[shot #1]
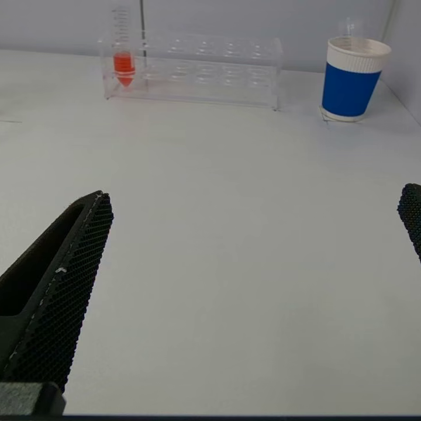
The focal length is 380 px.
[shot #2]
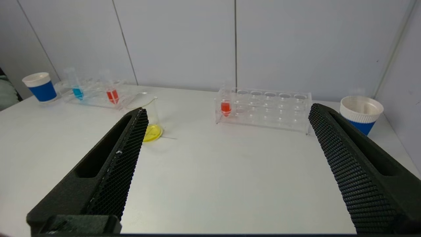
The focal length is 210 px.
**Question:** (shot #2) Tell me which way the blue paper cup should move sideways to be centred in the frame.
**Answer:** right

